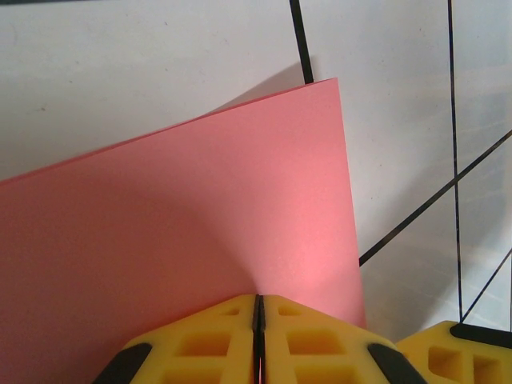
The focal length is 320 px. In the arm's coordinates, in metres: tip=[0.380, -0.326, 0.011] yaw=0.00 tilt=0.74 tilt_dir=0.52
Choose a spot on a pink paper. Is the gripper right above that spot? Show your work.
Pink paper: at (129, 236)
Going straight down, the gripper lands at: (259, 309)
Gap right in the picture ≈ -0.037 m
Gap up in the picture ≈ 0.028 m
Picture right, in the arm's axes = (cos(yaw), sin(yaw)) = (cos(0.00), sin(0.00)) = (1.000, 0.000)
Picture up, in the arm's axes = (-sin(yaw), cos(yaw)) = (0.000, 1.000)
Move = gap right · picture right + gap up · picture up = -0.037 · (1.000, 0.000) + 0.028 · (0.000, 1.000) = (-0.037, 0.028) m
Goal = tip + move = (0.380, -0.326) + (-0.037, 0.028) = (0.343, -0.298) m
Distance to move = √((-0.037)² + 0.028²) = 0.046 m
Lined up (within 0.02 m)? 0.046 ≥ 0.02, so no
